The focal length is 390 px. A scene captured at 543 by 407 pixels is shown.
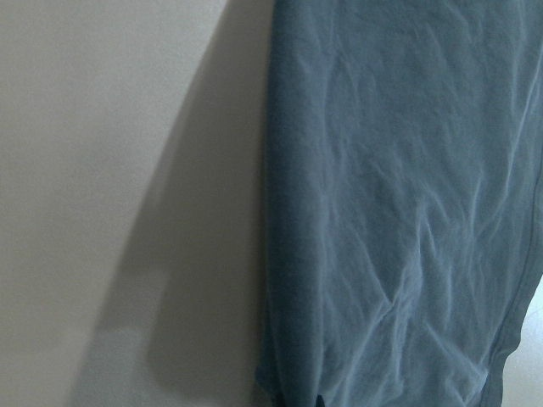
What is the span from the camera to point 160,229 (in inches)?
6.62

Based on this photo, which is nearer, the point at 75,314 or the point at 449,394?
the point at 75,314

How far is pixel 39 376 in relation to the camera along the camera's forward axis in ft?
0.476

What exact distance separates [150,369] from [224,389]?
1.65 inches

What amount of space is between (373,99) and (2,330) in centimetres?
21.4

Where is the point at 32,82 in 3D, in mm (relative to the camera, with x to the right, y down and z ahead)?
(-84, -43, 138)

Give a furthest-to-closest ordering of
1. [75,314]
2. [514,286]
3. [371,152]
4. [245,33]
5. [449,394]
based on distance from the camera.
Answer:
[514,286]
[449,394]
[371,152]
[245,33]
[75,314]

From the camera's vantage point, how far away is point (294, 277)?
0.595 feet

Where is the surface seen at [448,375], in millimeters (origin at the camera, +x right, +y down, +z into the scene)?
(138, 132, 307)

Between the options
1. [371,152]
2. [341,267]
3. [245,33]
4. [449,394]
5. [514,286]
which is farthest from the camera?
[514,286]

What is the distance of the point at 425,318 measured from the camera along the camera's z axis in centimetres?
27.6

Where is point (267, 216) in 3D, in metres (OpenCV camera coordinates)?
(-0.002, 0.005, 0.191)

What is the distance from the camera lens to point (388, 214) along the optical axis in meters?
0.239

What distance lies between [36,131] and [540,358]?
0.522 m

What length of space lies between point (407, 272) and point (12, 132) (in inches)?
8.44

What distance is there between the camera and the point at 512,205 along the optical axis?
35.4 centimetres

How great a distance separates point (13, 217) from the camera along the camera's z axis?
0.137 meters

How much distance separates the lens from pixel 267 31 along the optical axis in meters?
0.191

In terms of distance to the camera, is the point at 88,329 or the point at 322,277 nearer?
the point at 88,329

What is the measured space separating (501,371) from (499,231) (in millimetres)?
139

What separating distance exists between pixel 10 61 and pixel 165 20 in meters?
0.061

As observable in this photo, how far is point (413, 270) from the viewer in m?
0.250

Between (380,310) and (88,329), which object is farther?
(380,310)
